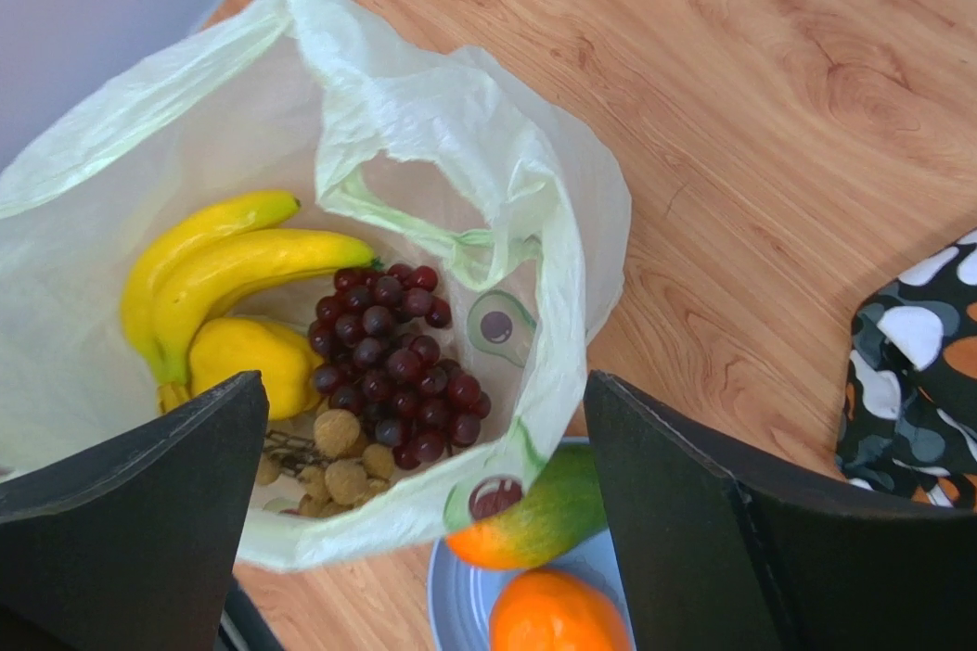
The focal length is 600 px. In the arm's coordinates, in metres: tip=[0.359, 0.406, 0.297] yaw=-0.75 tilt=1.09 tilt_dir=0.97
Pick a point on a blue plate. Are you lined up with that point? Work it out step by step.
Blue plate: at (464, 587)
Where the gripper would land if lowered vertically: (538, 410)
Error right in the image ≈ -0.054 m
Error up in the image ≈ -0.118 m
Image right, in the arm's axes = (cos(yaw), sin(yaw)) = (cos(-0.75), sin(-0.75)) = (0.732, -0.682)
Image up, in the arm's axes = (-sin(yaw), cos(yaw)) = (0.682, 0.732)
Move = error right · image right + error up · image up = -0.054 · (0.732, -0.682) + (-0.118) · (0.682, 0.732) = (-0.120, -0.050) m
New position = tip + move = (0.359, 0.406) + (-0.120, -0.050) = (0.239, 0.356) m
Distance to move = √((-0.120)² + (-0.050)²) = 0.130 m
Lined up (within 0.02 m)? 0.130 ≥ 0.02, so no
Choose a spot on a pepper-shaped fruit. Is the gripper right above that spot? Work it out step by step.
Pepper-shaped fruit: at (241, 343)
Where the gripper would land if lowered vertically: (538, 410)
Error right in the image ≈ -0.188 m
Error up in the image ≈ 0.045 m
Image right, in the arm's axes = (cos(yaw), sin(yaw)) = (cos(-0.75), sin(-0.75)) = (0.732, -0.682)
Image up, in the arm's axes = (-sin(yaw), cos(yaw)) = (0.682, 0.732)
Move = error right · image right + error up · image up = -0.188 · (0.732, -0.682) + 0.045 · (0.682, 0.732) = (-0.107, 0.161) m
New position = tip + move = (0.359, 0.406) + (-0.107, 0.161) = (0.252, 0.567) m
Distance to move = √((-0.107)² + 0.161²) = 0.193 m
Lined up (within 0.02 m)? 0.193 ≥ 0.02, so no
